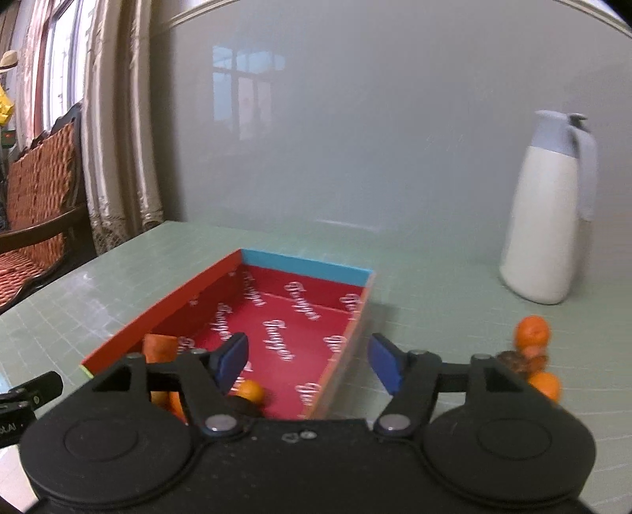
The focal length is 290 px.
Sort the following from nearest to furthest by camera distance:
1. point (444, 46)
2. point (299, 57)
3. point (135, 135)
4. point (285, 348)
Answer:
point (285, 348) < point (444, 46) < point (299, 57) < point (135, 135)

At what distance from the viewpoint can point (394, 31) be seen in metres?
0.340

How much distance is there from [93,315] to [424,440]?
390mm

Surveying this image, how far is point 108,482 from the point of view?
32 millimetres

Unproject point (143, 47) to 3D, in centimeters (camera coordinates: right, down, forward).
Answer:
(-38.6, -51.8, 45.3)

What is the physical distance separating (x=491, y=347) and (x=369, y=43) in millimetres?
472

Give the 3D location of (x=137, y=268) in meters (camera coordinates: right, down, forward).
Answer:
(-0.277, -0.003, 0.415)

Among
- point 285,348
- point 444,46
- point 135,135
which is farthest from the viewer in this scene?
point 135,135

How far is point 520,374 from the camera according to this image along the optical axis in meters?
0.191

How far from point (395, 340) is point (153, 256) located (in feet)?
1.334

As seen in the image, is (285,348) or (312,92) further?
(312,92)

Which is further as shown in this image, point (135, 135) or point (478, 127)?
point (135, 135)

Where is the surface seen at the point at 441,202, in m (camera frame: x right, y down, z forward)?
(0.213, -0.109, 0.432)

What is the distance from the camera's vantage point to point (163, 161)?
639 millimetres

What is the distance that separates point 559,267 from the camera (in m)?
0.280

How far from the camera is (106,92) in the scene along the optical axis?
463mm

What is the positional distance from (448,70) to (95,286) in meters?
0.634

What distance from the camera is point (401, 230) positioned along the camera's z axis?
481 mm

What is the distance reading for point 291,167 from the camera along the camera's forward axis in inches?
20.38

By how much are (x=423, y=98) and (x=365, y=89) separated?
0.095 m

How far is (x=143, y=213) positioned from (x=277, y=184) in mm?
360

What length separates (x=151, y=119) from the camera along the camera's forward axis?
23.75 inches
